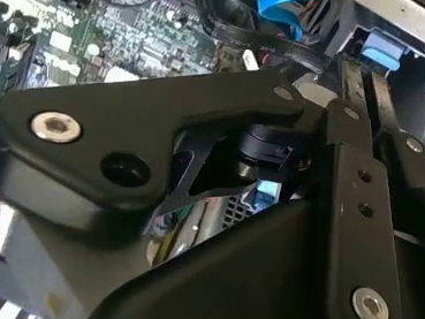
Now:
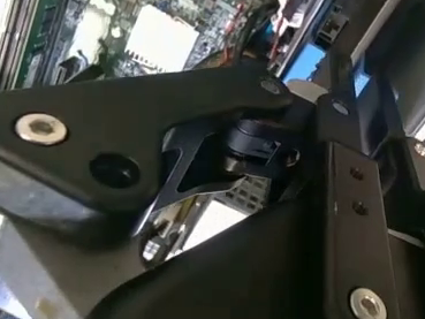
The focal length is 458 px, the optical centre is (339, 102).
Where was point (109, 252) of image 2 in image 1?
on the gripper
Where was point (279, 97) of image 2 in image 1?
on the gripper
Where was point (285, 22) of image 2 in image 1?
hidden
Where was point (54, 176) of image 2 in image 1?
on the gripper
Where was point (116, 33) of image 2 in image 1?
hidden
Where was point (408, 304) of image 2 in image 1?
on the gripper
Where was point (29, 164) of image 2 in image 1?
on the gripper
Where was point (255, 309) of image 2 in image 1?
on the gripper
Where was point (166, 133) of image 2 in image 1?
on the gripper
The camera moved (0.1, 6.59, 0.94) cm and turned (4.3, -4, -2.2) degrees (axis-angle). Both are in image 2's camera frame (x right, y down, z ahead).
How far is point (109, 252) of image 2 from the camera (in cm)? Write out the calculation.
In image 1: it moves with the camera, so can't triangulate
Depth: about 6.8 cm
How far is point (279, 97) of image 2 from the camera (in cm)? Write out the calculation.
In image 1: it moves with the camera, so can't triangulate
Depth: about 11.1 cm
